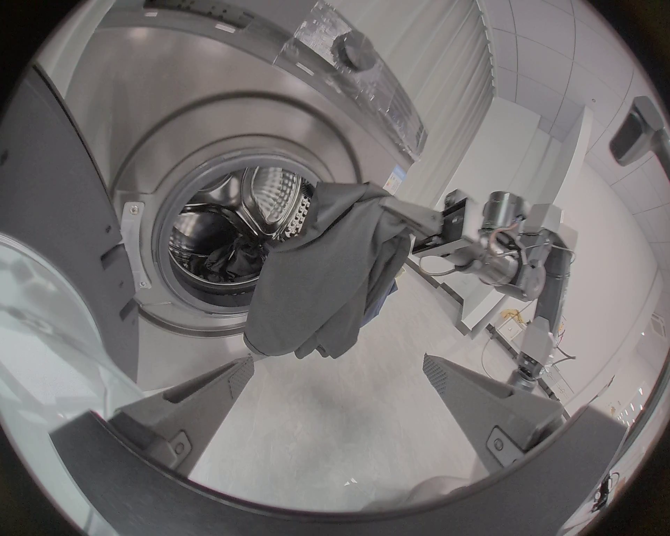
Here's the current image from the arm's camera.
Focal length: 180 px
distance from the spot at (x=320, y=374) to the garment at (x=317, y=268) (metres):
0.554
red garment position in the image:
Not in view
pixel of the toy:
No toy in view
